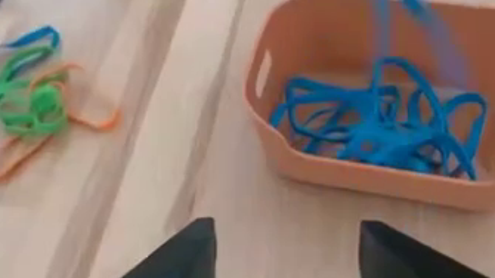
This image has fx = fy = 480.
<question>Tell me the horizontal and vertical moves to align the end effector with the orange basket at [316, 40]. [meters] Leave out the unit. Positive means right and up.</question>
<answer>[+0.034, +0.021]</answer>
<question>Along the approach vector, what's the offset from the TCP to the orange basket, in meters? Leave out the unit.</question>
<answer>0.206</answer>
